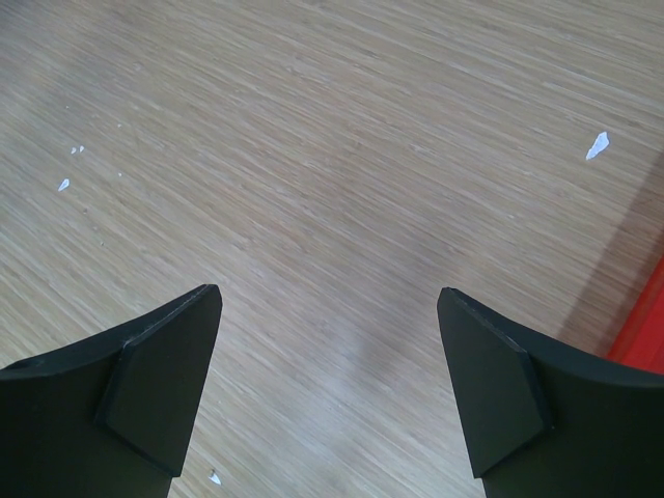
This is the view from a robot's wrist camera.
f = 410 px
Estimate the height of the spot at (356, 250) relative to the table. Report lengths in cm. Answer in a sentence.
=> It's 0.0 cm up.
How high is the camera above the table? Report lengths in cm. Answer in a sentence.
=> The camera is at 35.3 cm.
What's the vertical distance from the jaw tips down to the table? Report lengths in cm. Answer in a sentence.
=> The tips are 20.7 cm up.
